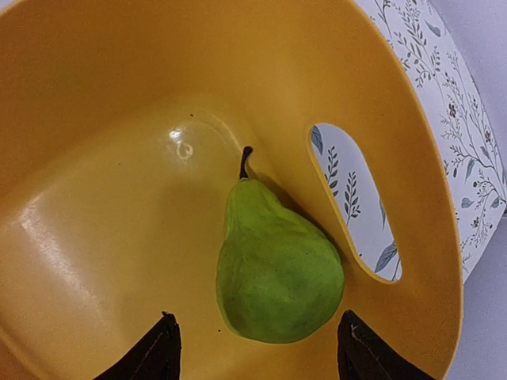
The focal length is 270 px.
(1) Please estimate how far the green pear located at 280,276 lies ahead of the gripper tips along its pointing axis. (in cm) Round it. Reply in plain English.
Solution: The axial distance from the jaws to the green pear located at 280,276 is 2 centimeters.
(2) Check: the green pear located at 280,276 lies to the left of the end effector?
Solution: No.
